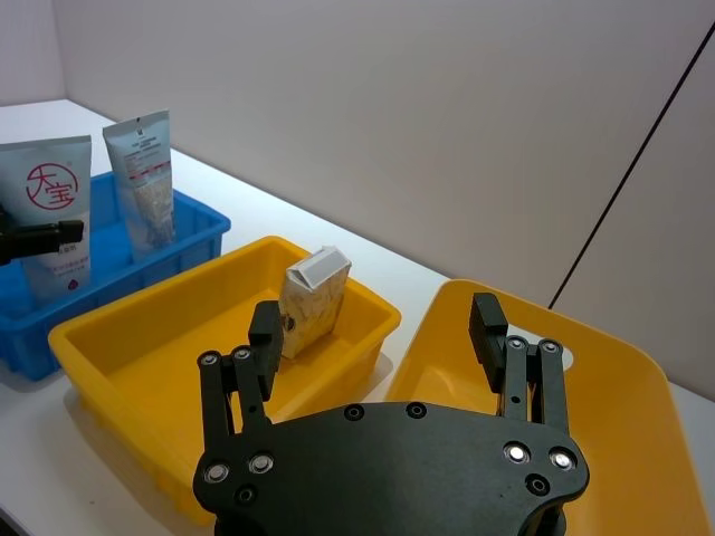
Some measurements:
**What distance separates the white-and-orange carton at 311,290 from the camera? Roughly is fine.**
About 0.37 m.

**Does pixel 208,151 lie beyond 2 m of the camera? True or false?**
False.

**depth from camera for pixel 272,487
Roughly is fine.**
About 0.10 m.

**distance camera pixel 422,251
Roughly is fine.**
About 0.63 m.

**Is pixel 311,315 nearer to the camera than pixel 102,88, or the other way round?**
Pixel 311,315.

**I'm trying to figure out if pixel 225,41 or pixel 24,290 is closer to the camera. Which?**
Pixel 24,290.

